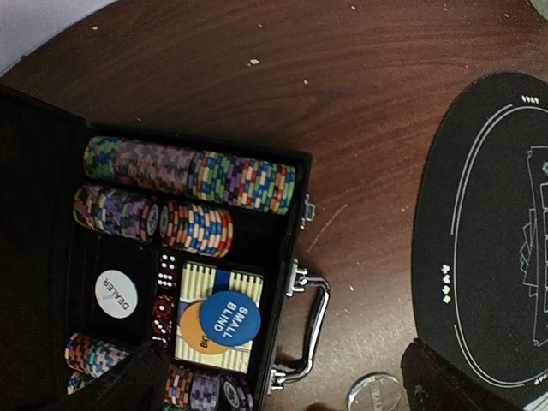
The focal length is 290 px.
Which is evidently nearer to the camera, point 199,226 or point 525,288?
point 199,226

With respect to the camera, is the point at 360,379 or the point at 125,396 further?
the point at 360,379

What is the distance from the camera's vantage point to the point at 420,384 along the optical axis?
0.077 meters

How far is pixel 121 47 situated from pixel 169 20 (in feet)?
0.205

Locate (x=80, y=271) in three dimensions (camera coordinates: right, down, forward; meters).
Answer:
(-0.187, 0.053, 0.219)

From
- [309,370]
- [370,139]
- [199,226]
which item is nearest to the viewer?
[199,226]

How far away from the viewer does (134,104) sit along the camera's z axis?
25.1cm

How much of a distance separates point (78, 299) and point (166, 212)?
0.428 ft

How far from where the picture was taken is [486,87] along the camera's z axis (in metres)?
0.269

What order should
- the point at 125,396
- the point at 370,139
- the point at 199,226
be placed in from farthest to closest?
the point at 370,139
the point at 199,226
the point at 125,396

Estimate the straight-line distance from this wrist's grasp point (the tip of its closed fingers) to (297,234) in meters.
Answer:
0.132

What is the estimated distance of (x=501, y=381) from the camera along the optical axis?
0.259 meters

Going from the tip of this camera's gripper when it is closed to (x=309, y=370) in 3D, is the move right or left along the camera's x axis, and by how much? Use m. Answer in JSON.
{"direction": "right", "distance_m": 0.024}

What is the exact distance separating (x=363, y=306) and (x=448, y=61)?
0.964ft

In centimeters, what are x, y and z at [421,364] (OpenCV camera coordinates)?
(4.5, 4.9, 7.7)

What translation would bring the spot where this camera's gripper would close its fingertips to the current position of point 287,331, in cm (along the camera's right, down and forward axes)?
(0.4, 5.6, 15.7)

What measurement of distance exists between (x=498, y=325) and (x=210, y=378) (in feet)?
1.064

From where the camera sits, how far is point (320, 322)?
0.242 m

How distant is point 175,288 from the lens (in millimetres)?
227

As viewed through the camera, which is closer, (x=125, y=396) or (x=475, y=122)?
(x=125, y=396)

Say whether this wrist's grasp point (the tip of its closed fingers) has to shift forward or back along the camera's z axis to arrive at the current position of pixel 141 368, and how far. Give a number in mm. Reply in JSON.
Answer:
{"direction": "back", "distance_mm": 18}

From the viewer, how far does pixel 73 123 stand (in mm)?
203

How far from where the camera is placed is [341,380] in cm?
25.2

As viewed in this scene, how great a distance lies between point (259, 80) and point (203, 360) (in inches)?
10.30

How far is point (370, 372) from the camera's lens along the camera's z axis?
0.832ft

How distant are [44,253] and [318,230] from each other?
254mm

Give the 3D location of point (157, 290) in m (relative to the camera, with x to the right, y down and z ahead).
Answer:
(-0.109, 0.067, 0.231)
